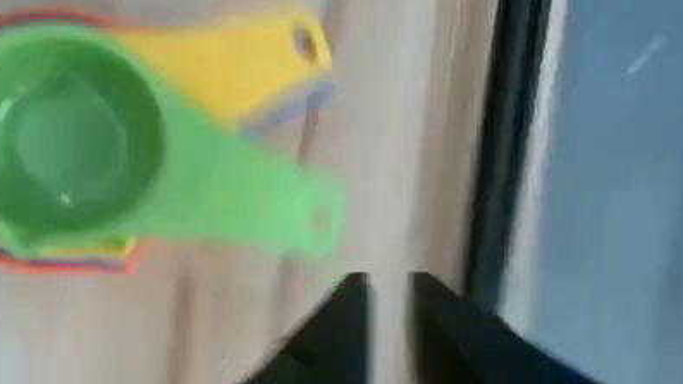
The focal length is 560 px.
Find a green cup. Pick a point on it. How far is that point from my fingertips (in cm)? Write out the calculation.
Where the fingertips would meet: pixel (397, 294), depth ≈ 10.9 cm
Green cup: pixel (81, 157), depth ≈ 17.5 cm
Forward = object depth − fingertip depth = 17.5 − 10.9 = 6.6 cm
Right of the fingertips ≈ -9.3 cm
Down from the fingertips ≈ -3.2 cm
Total distance = √(forward² + right² + down²) = √(6.6² + (-9.3)² + (-3.2)²) = 11.8 cm
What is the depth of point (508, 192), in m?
0.290
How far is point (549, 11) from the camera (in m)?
0.296
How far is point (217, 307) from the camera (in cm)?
25.0
